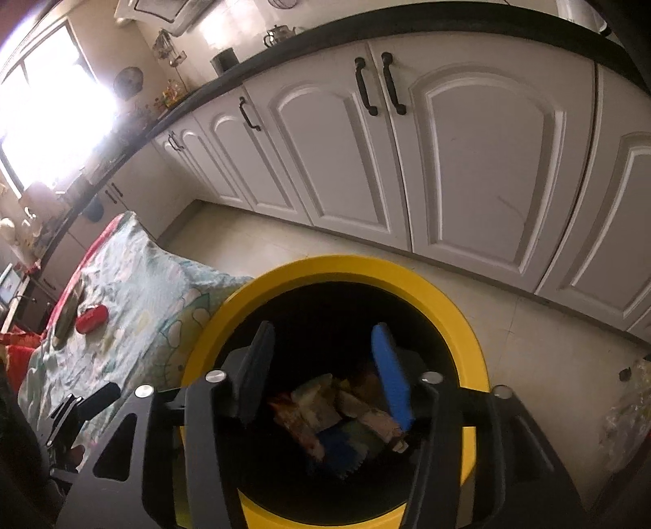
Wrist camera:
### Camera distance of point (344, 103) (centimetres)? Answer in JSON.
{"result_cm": 45.0}

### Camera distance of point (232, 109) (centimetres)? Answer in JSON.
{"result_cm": 65.1}

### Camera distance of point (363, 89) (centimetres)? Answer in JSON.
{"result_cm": 38.0}

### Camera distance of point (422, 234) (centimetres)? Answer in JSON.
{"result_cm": 65.0}

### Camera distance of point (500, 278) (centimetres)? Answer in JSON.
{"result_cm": 56.0}

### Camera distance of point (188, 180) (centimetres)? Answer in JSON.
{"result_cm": 140.4}

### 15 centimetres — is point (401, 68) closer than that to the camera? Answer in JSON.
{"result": false}

